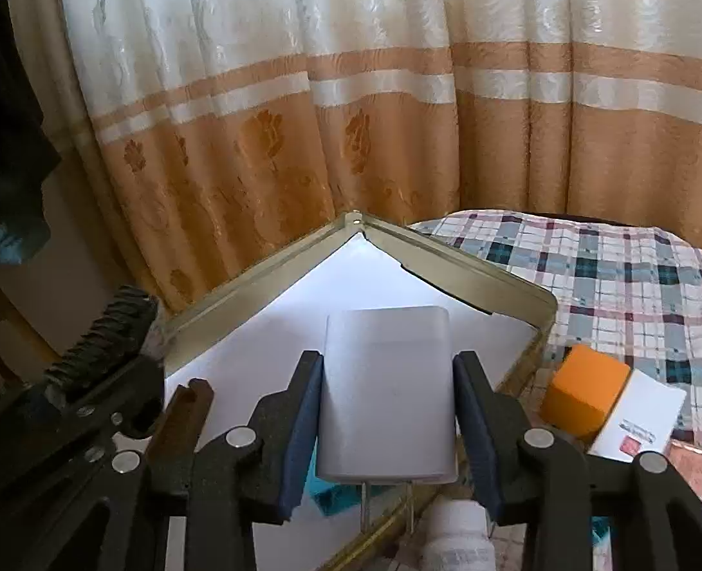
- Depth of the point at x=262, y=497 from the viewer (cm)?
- ~6.8 cm
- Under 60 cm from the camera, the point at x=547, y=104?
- yes
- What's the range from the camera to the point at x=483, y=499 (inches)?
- ~2.9 in
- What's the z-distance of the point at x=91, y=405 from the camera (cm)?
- ~12.1 cm
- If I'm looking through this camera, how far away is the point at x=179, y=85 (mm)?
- ~578 mm
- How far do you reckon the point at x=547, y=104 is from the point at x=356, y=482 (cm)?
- ~40.2 cm
